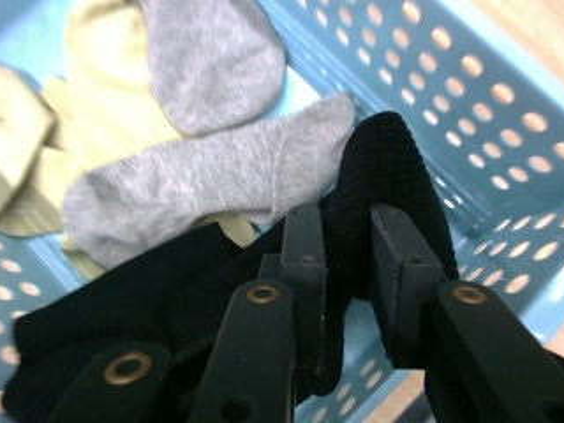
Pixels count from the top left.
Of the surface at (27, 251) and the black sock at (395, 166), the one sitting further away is the surface at (27, 251).
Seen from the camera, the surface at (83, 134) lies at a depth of 21 cm.
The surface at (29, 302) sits 18 cm from the camera.
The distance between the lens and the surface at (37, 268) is 21 cm.
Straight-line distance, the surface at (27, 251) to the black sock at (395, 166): 19 cm.
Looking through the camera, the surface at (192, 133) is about 20 cm away.
